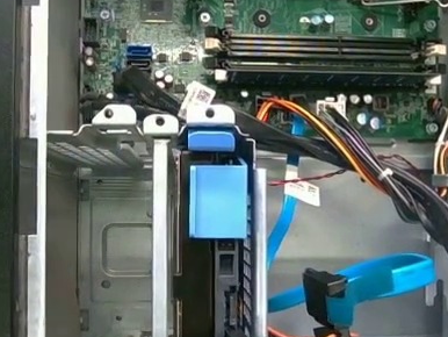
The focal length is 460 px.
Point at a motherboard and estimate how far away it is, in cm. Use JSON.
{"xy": [232, 0], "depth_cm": 31.0}
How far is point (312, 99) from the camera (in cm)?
30.5
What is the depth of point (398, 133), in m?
0.317
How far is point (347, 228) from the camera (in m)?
0.330
